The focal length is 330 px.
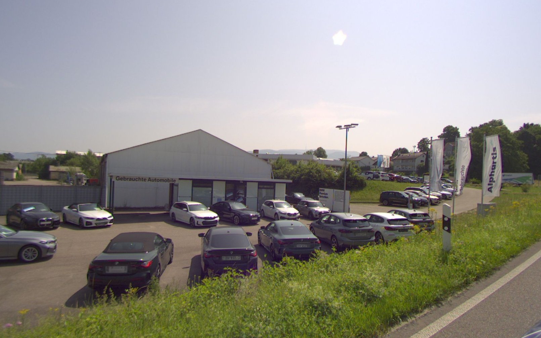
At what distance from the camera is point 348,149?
1093 inches

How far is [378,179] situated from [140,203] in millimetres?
33471

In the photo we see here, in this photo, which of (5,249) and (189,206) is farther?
(189,206)

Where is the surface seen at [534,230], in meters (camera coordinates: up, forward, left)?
(-1.51, 8.80, -6.78)

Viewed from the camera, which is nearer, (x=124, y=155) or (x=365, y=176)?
(x=124, y=155)

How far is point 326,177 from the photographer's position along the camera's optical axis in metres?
47.7

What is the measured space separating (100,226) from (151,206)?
1075cm

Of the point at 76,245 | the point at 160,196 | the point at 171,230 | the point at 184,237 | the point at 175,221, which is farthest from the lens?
the point at 160,196

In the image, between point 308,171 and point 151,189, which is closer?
point 151,189

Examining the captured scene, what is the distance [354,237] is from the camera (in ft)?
47.7

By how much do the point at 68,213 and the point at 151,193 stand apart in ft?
34.0

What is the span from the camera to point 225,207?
2412 cm

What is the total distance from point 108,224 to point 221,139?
1657cm

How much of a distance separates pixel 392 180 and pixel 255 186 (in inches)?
1167

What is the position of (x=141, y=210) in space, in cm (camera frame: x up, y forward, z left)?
(-353, 2902, 1145)

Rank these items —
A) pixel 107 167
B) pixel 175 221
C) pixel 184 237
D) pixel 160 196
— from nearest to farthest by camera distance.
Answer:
1. pixel 184 237
2. pixel 175 221
3. pixel 107 167
4. pixel 160 196

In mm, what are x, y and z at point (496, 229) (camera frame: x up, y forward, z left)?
(-1457, 8541, -5669)

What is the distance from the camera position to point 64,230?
756 inches

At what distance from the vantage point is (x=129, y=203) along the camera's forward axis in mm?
30518

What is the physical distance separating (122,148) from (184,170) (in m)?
6.03

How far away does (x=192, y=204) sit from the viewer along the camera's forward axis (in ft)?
74.4

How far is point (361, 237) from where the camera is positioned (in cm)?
1455

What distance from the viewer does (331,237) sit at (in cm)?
1569
